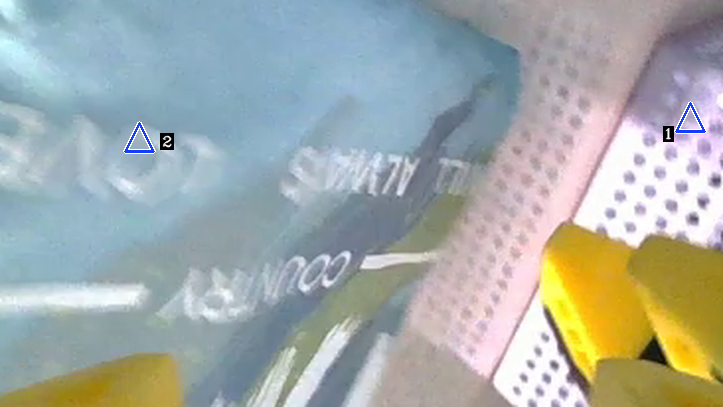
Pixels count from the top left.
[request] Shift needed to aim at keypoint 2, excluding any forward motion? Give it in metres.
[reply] 0.043 m left and 0.008 m up, then it's aligned.
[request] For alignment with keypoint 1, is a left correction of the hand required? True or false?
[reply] false
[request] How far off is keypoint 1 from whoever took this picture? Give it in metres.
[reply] 0.456 m or so.
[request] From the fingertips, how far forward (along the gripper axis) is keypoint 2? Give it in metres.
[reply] 0.050 m in the pointing direction.
